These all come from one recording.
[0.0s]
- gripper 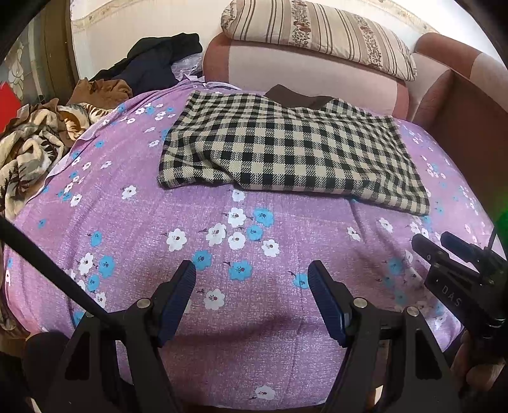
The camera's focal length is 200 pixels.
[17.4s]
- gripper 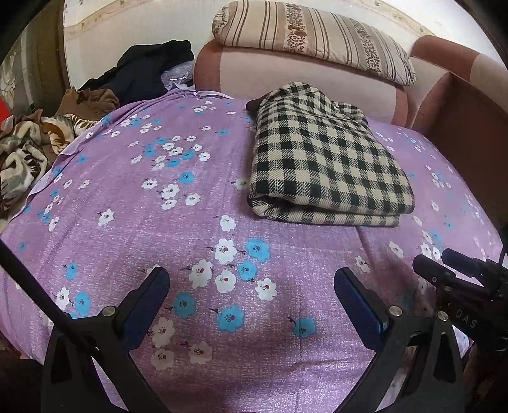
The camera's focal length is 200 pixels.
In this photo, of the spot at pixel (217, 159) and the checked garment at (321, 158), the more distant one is the spot at pixel (217, 159).
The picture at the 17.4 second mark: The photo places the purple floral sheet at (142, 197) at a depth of 0.22m.
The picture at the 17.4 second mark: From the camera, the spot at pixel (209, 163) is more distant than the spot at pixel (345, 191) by 0.07m.
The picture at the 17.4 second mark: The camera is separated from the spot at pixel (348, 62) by 0.43m.
